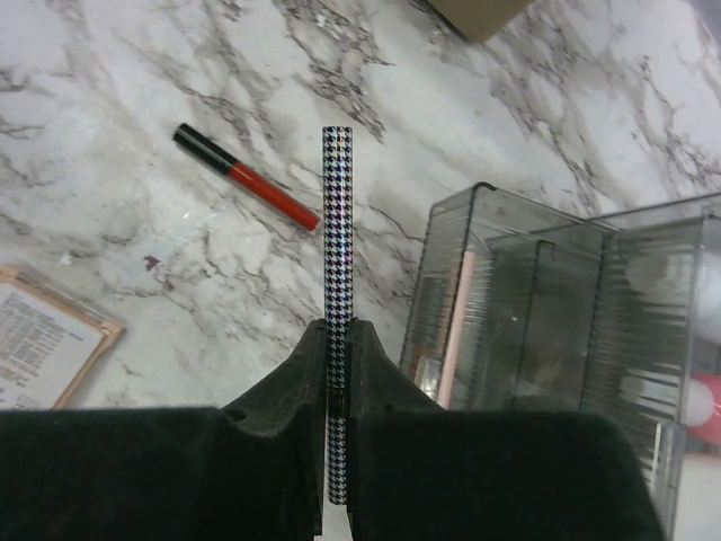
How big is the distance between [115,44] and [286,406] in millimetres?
280

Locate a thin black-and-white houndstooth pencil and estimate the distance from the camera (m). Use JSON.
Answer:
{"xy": [339, 215], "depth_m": 0.137}

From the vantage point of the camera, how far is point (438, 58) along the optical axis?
0.325 m

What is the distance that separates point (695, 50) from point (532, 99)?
0.192m

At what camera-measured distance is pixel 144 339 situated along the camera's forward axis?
263mm

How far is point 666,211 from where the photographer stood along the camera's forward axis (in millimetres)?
192

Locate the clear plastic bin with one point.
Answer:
(563, 317)

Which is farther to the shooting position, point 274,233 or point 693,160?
point 693,160

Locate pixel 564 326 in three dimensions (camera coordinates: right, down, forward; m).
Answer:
(0.141, 0.037, 0.309)

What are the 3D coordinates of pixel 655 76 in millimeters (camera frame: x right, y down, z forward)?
(258, -175, 386)

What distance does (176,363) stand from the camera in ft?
0.876

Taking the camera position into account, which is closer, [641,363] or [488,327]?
[641,363]

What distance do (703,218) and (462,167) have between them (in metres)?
0.173

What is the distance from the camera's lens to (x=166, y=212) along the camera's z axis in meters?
0.268

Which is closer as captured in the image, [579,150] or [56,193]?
[56,193]

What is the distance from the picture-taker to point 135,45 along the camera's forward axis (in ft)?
0.874

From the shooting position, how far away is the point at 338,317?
14.2 cm

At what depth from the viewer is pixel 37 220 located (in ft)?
0.816

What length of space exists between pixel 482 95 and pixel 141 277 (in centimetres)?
27.2
